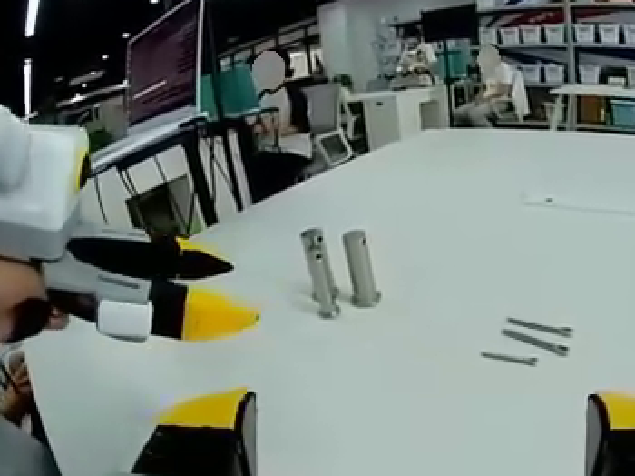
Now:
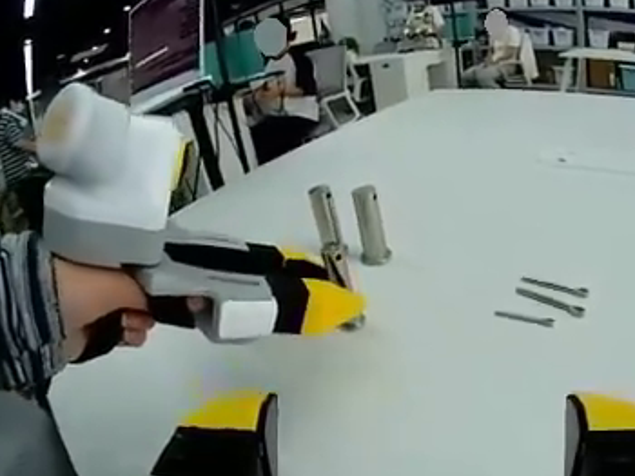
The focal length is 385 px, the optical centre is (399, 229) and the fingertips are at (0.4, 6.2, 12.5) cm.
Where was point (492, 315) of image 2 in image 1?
[478, 355]
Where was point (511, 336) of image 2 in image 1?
[497, 376]
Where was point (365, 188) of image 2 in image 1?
[355, 232]
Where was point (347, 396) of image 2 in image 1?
[336, 431]
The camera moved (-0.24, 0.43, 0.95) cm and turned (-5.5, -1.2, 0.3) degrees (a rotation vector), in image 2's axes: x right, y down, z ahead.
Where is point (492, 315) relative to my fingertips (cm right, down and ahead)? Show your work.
In image 1: (478, 355)
Lens distortion: small
Corrected for the turn = (478, 355) rotated by (5.5, 1.2, -0.3) degrees = (485, 315)
Disparity in x = 485 - 492 = -7 px, too small to triangulate
Depth ≈ 24.9 cm
Right of the camera ≈ 6.2 cm
Down from the camera ≈ 5.7 cm
Offset = (right, down, depth) - fingertips = (6.2, 5.7, 24.9) - (0.4, 6.2, 12.5) = (5.8, -0.5, 12.4) cm
Would the fingertips close on that exact spot? no
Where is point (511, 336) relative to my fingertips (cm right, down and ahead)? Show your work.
In image 1: (497, 376)
Lens distortion: too large to triangulate
Depth ≈ 22.8 cm
Right of the camera ≈ 7.0 cm
Down from the camera ≈ 6.7 cm
Offset = (right, down, depth) - fingertips = (7.0, 6.7, 22.8) - (0.4, 6.2, 12.5) = (6.6, 0.5, 10.3) cm
Would the fingertips close on that exact spot? no
